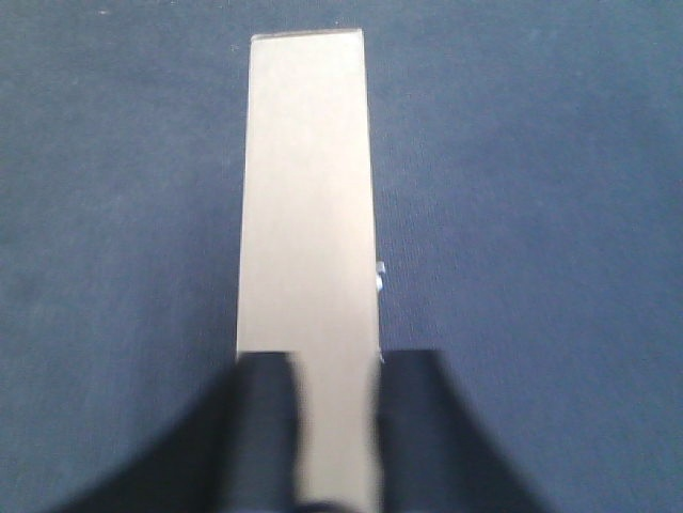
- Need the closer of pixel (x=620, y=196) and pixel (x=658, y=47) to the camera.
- Pixel (x=620, y=196)
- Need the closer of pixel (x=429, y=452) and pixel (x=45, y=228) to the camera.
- Pixel (x=429, y=452)
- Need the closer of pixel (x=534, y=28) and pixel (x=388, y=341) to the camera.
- Pixel (x=388, y=341)
